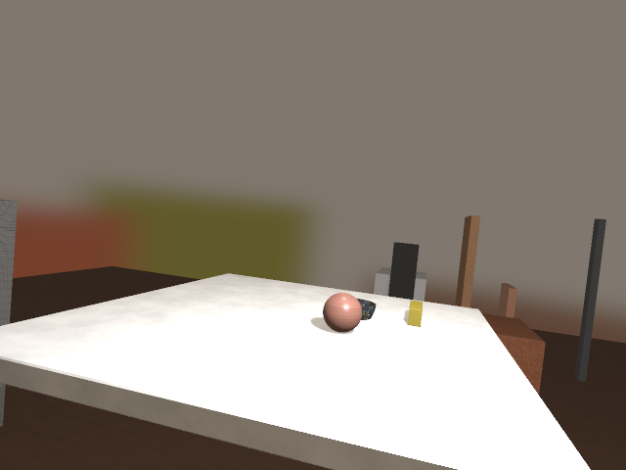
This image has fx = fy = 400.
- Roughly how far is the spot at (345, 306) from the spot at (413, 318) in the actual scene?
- 19.0 cm
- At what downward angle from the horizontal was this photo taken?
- 2°
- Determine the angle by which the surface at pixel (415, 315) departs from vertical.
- 0°
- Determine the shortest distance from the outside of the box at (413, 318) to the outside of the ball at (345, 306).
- 13.2 cm
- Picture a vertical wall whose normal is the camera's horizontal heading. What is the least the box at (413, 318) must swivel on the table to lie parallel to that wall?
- 75°
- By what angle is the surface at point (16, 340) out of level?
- 0°
